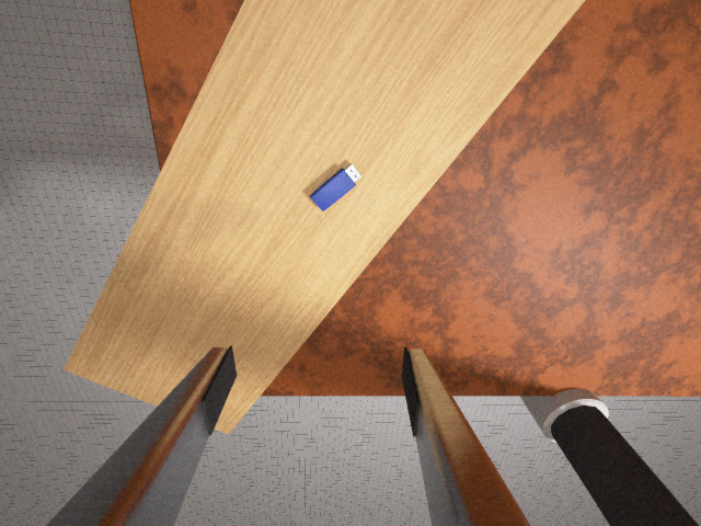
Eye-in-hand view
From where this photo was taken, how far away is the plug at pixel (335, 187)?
Approximately 31.2 cm.
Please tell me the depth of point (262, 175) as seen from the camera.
Point (262, 175) sits about 31.2 cm away.
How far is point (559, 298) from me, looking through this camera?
That's 39.2 cm.
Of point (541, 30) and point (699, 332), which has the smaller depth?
Closer: point (541, 30)
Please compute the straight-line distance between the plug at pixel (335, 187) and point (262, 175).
Around 6.9 cm.
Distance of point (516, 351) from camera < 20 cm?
no
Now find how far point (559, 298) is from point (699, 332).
Best guess: 20.8 cm.
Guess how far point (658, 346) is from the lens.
43.4 cm from the camera.
